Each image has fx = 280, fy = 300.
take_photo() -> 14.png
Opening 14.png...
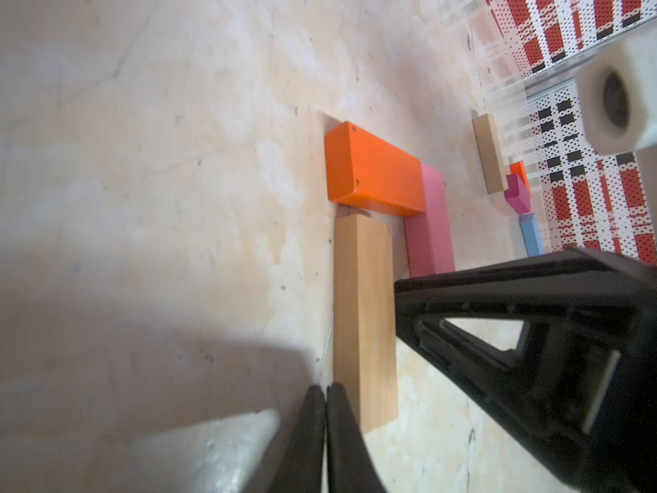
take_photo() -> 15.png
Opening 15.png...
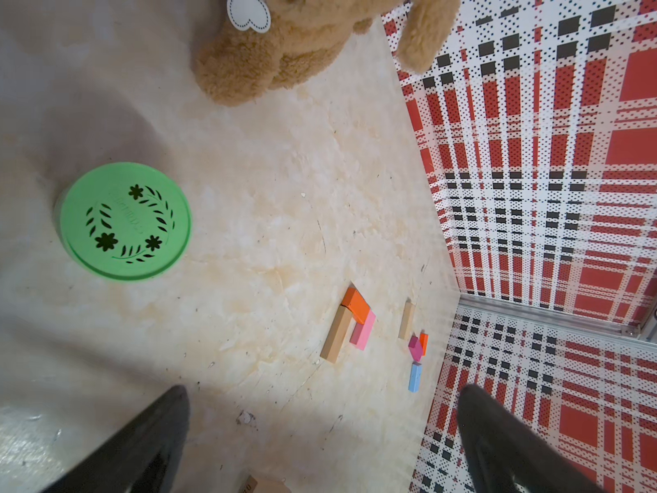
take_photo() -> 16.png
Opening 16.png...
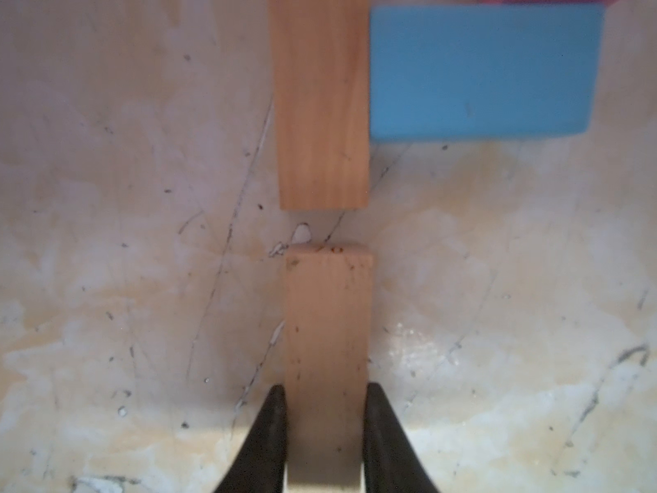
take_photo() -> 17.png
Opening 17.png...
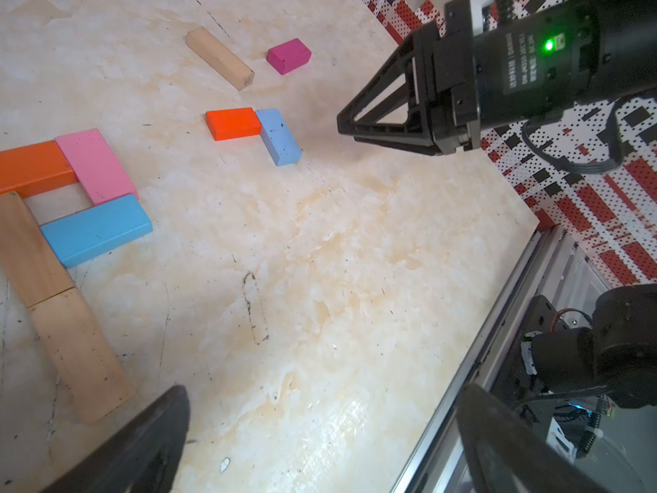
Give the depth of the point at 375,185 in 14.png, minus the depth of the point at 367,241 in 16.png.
0.027 metres
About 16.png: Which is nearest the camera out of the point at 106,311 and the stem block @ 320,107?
the stem block @ 320,107
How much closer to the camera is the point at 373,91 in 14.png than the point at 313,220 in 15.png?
0.206 metres
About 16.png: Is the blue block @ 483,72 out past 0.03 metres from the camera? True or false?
true
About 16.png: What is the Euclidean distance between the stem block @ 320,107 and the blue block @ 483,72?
0.041 metres
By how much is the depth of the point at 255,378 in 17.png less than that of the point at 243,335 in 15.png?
0.082 metres
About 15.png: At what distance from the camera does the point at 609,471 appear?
0.655 metres
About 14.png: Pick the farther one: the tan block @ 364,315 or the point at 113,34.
the tan block @ 364,315
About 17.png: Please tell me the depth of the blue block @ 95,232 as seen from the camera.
0.190 metres
